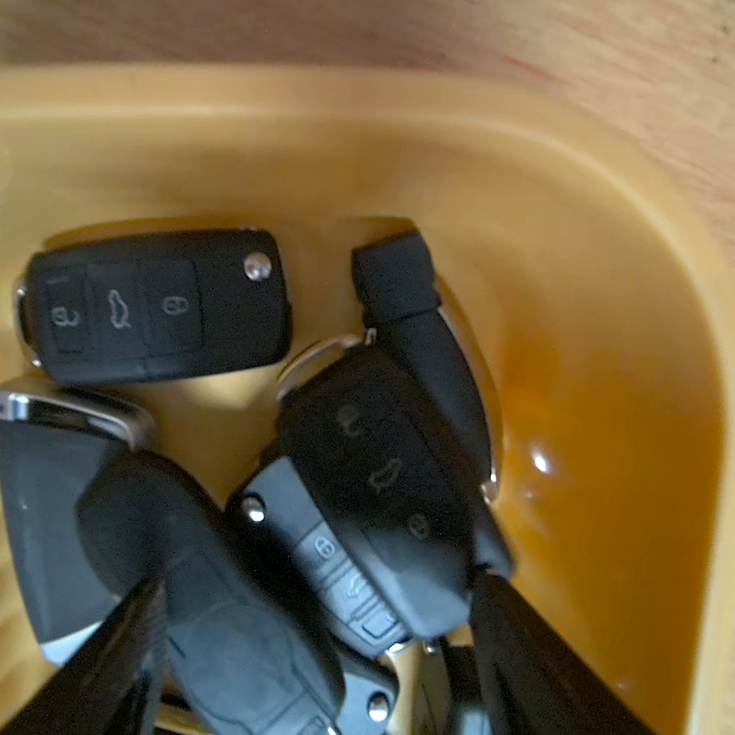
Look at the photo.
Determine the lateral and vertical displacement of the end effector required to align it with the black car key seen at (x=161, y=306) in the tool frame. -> Left by 1.4 inches; up by 1.9 inches.
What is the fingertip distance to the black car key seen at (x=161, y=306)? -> Approx. 2.8 inches.
